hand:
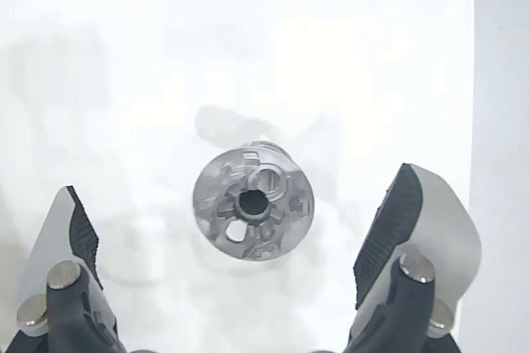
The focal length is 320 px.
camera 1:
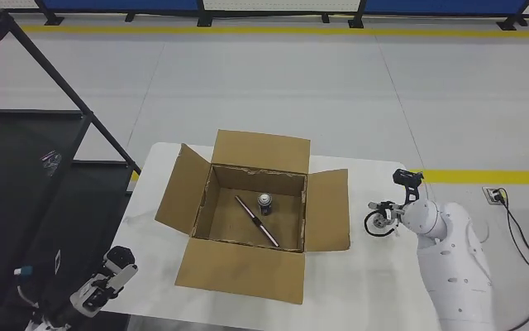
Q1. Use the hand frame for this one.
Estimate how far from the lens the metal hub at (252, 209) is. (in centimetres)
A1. Its depth is about 15.6 centimeters.

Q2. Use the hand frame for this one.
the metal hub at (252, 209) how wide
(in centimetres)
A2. Somewhere near 5.6 centimeters.

